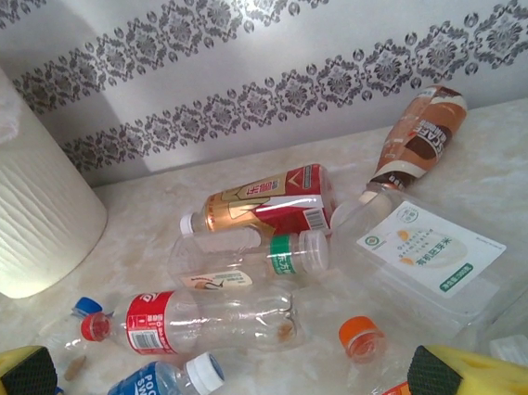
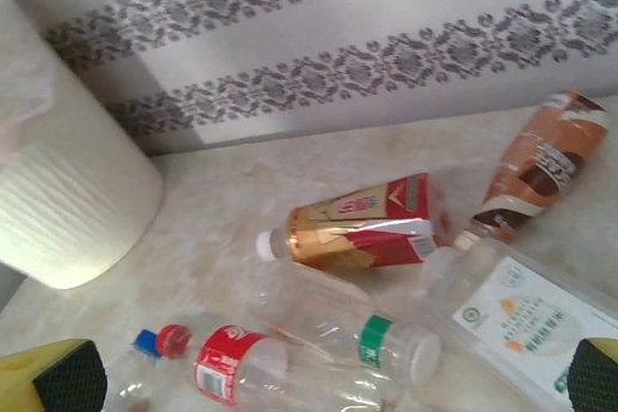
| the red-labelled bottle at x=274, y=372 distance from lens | 37 centimetres. |
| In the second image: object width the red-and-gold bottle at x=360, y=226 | 7 centimetres. |
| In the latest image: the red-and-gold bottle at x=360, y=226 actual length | 14 centimetres. |
